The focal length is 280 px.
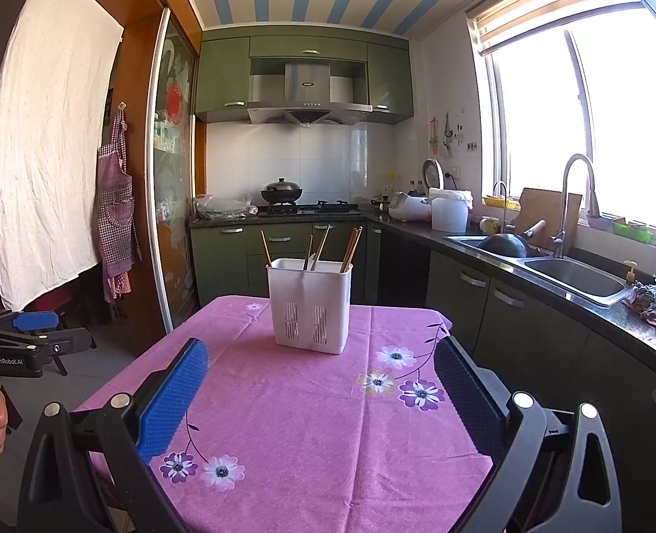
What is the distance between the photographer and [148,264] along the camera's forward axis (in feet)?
4.17

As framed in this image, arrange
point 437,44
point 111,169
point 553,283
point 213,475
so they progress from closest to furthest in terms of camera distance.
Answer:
point 213,475 < point 553,283 < point 111,169 < point 437,44

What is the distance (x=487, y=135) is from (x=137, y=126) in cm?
201.3

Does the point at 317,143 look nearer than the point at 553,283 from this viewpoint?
No

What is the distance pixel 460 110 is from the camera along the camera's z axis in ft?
5.01

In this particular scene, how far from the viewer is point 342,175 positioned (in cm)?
242.7

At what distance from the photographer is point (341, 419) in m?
0.34

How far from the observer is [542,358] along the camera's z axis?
548 mm

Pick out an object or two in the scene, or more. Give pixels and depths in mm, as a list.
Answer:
- white utensil holder (310, 306): 476 mm

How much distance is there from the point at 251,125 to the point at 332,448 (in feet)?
8.05

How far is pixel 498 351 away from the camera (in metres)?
0.74

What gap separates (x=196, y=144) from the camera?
190.8 cm

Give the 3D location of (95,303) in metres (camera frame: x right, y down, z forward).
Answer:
(-2.012, 0.325, 1.793)

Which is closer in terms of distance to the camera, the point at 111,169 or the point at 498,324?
the point at 498,324

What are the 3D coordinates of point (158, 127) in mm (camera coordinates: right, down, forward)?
(-948, -786, 1223)

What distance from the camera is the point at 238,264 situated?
1937 mm

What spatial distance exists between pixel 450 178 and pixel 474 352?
4.311 ft

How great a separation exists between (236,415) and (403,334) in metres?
0.37
